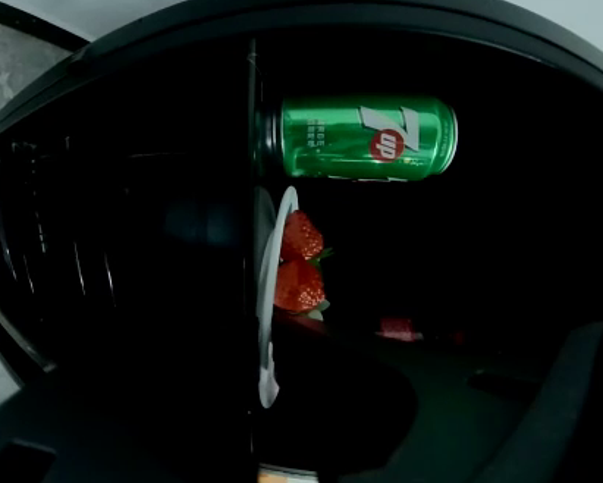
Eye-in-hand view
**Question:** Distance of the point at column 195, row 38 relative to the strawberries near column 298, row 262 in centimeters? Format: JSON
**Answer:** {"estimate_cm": 14}

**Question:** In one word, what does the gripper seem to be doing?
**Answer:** Reaching

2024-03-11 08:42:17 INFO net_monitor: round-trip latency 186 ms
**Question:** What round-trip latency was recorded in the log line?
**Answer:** 186 ms

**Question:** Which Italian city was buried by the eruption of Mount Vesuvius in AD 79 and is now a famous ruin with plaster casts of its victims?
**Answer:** The city was Pompeii.

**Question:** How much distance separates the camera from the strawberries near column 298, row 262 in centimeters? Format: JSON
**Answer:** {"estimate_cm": 14}

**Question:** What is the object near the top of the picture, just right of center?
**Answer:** A 7up can

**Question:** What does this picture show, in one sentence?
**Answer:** A sideways view of a dark space holding a green 7up can and red strawberries on a white plate.

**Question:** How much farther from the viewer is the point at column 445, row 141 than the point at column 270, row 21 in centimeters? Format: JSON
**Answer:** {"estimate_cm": 5}

